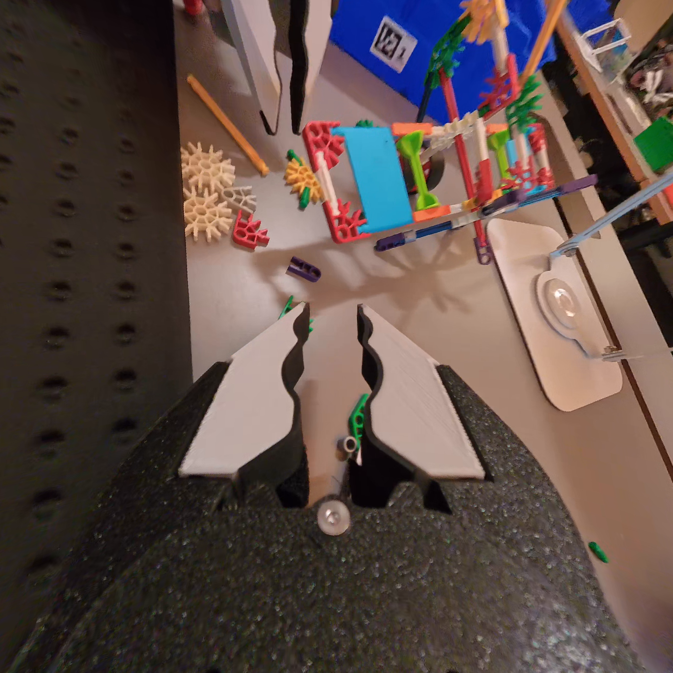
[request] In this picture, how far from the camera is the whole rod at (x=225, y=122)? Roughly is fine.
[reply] About 21 centimeters.
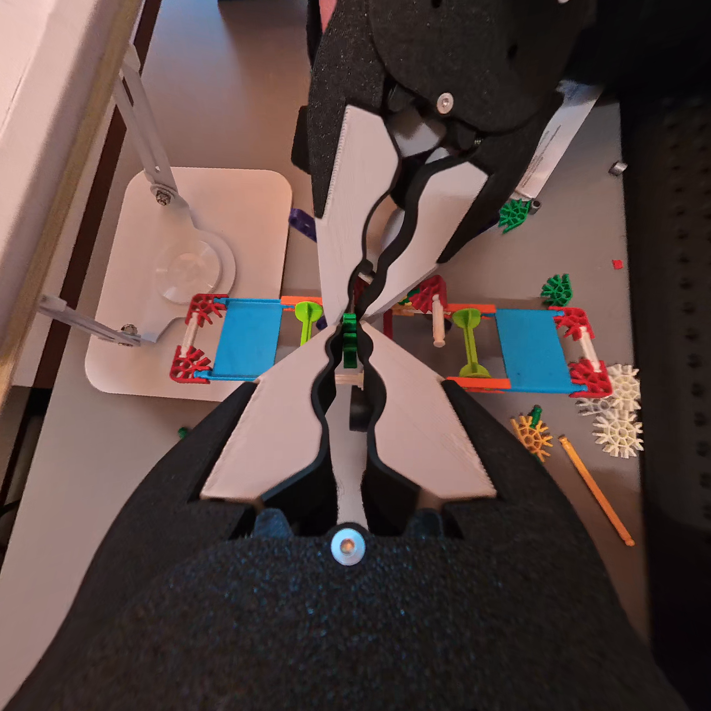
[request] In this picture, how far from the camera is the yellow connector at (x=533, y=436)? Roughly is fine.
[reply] About 24 centimeters.
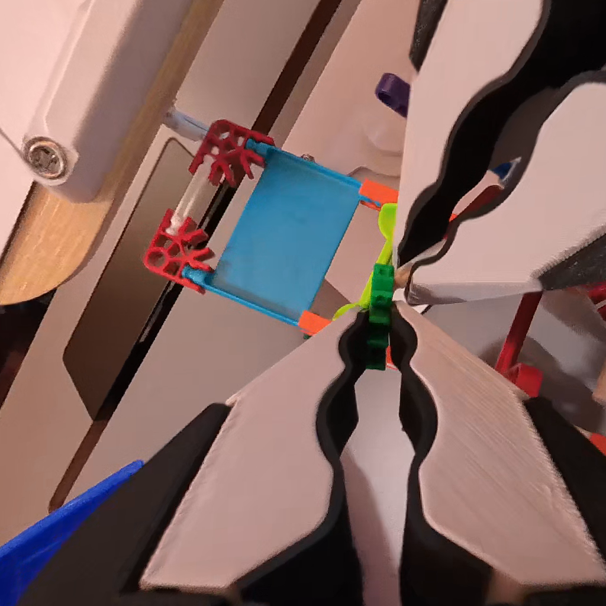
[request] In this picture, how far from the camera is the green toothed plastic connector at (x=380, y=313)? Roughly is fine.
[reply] About 14 centimeters.
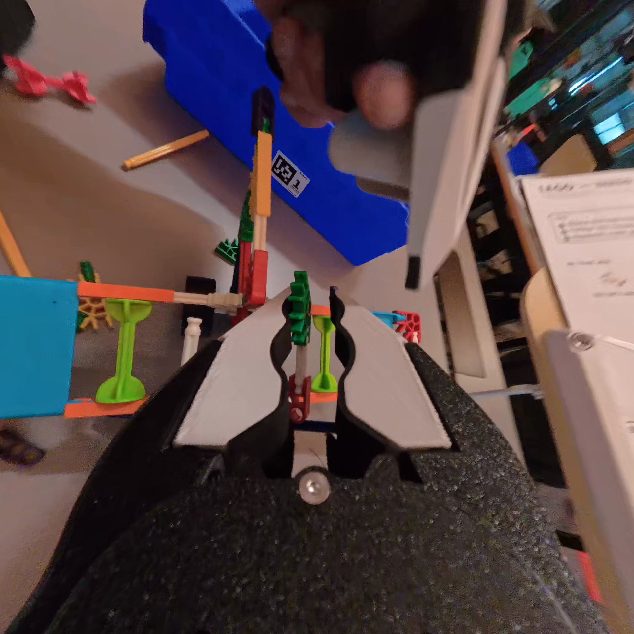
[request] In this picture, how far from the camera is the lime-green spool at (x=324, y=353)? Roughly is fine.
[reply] About 16 centimeters.
